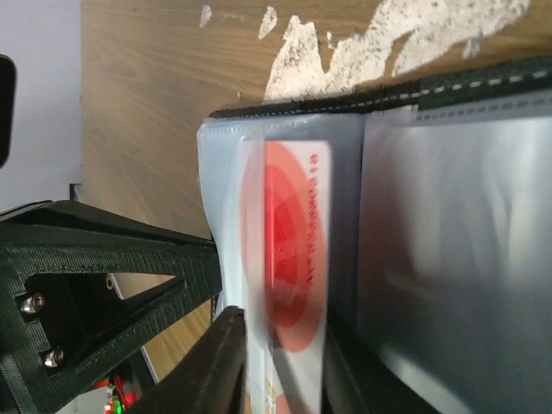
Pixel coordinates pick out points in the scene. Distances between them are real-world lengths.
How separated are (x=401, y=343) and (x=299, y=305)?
25 mm

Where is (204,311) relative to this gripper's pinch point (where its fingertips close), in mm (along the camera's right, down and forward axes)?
(-38, 21, 79)

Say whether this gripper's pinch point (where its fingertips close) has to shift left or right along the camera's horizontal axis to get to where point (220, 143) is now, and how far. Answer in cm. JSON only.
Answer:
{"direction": "left", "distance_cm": 2.0}

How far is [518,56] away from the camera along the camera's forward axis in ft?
0.197

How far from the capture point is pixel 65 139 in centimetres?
47.7

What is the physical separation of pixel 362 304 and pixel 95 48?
0.378 meters

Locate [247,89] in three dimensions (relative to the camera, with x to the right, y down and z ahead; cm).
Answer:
(-1.2, -4.6, 13.0)

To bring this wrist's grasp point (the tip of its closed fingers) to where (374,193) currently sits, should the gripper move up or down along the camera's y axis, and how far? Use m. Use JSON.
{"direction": "up", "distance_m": 0.036}

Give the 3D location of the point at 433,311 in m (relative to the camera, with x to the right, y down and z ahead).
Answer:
(0.033, 0.022, 0.071)

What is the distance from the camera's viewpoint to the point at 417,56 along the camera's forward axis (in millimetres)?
75

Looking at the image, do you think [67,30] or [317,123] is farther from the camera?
[67,30]

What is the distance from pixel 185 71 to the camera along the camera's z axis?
0.565ft

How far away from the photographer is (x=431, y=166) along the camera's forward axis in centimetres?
6.8

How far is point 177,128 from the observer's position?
0.187 meters

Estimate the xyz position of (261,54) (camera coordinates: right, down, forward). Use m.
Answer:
(-0.006, -0.055, 0.121)

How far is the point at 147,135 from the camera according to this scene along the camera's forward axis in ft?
0.744

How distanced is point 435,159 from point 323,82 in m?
0.045

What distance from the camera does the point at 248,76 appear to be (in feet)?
0.420

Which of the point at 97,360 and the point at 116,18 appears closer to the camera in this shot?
the point at 97,360

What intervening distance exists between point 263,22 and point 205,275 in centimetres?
9.3

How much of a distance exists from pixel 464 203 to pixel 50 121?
0.537 metres

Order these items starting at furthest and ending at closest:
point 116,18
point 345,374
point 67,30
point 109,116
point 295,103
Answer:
1. point 67,30
2. point 109,116
3. point 116,18
4. point 295,103
5. point 345,374

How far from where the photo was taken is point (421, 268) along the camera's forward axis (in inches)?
2.84

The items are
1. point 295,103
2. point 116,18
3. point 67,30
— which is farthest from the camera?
point 67,30

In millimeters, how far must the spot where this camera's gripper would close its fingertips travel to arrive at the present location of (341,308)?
20

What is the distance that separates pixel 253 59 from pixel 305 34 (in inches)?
1.14
